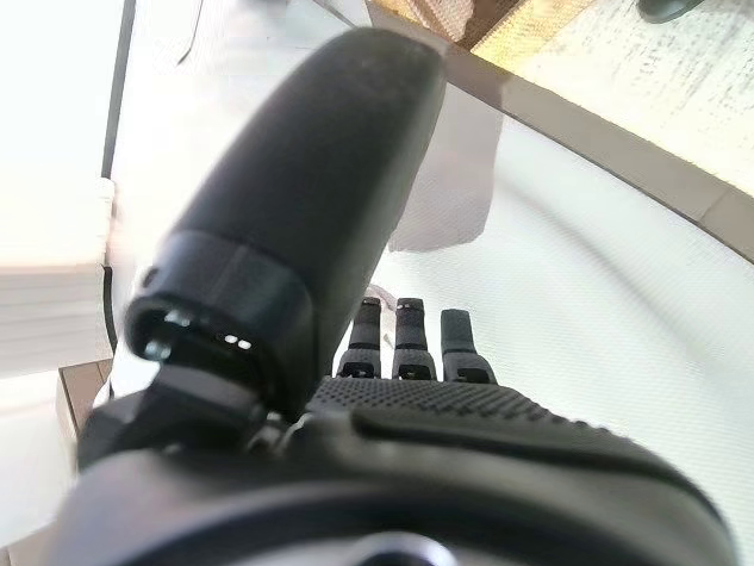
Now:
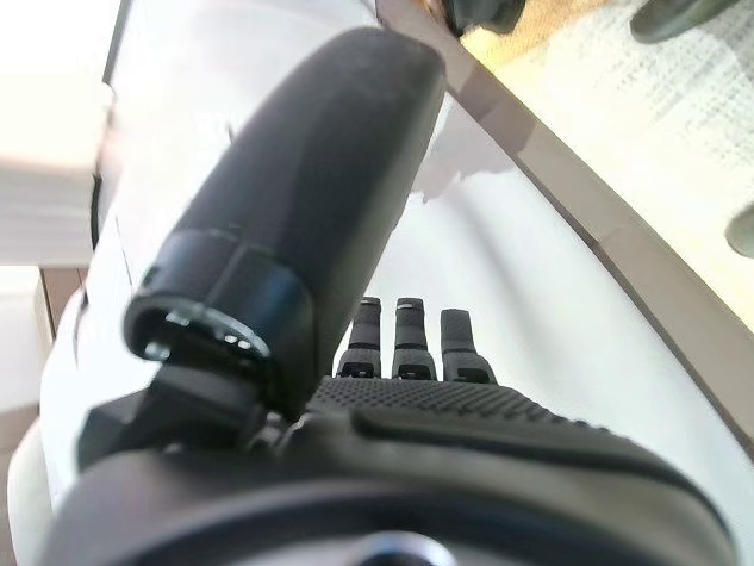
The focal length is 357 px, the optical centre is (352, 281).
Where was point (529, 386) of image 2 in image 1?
[695, 402]
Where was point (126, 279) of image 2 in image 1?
hidden
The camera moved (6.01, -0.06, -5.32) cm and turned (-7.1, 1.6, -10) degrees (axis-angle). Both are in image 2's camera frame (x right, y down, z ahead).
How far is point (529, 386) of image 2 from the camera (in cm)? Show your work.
Same point in image 1: (695, 402)
Lens distortion: small
Corrected for the turn = (695, 402) rotated by (7.1, -1.6, 10) degrees = (642, 405)
Disparity in x = 642 - 529 = 113 px
Pixels from centre = 642 - 352 = 290 px
Depth = (focal length × move right - pixels from centre × move ahead) / disparity = (357 × 6.01 - 290 × (-5.32)) / 113 = (2145.57 - (-1542.8)) / 113 = 3688.37 / 113 = 32.6 cm
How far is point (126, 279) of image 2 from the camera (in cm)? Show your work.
Same point in image 1: hidden, so can't triangulate
Estimated depth ≈ 78.8 cm
